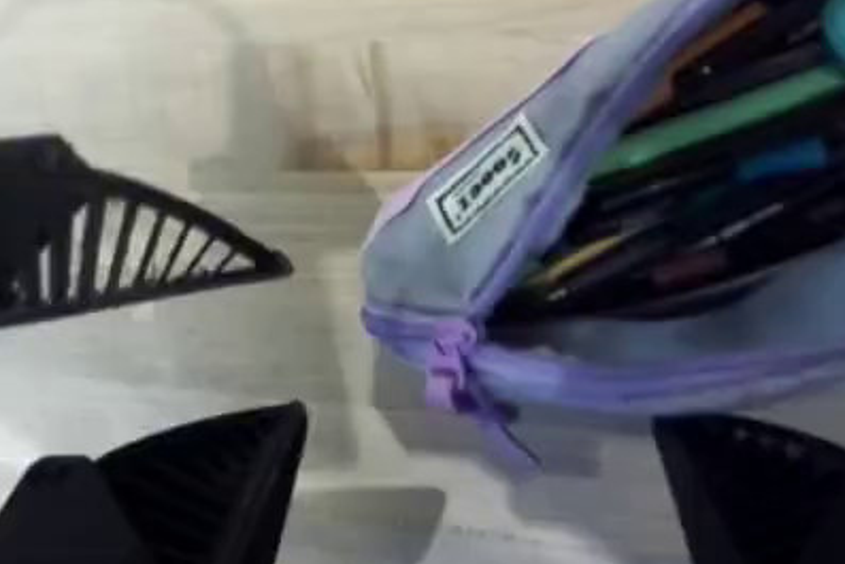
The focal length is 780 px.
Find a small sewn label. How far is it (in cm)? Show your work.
Location: (471, 192)
Endpoints: (437, 224), (535, 132)
Size in the image = √((535 - 437)² + (224 - 132)²) = 134 px
Actual size ≈ 3.9 cm
Depth = focal length · actual size / size in the image = 780 · 3.9 / 134 = 22.7 cm
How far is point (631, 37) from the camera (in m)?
0.185
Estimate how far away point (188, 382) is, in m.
0.336
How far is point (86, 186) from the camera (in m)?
0.180
